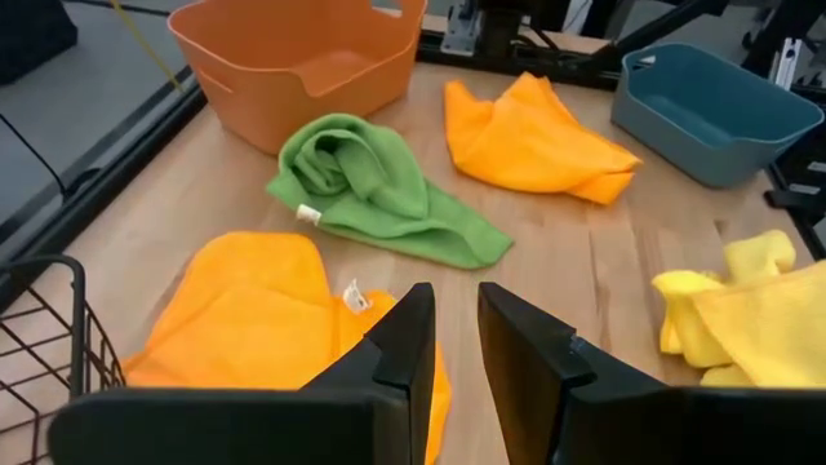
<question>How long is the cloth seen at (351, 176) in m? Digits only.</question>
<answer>0.228</answer>
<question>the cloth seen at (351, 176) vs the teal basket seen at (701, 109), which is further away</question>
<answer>teal basket</answer>
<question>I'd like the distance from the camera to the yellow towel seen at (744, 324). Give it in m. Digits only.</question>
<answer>0.294</answer>
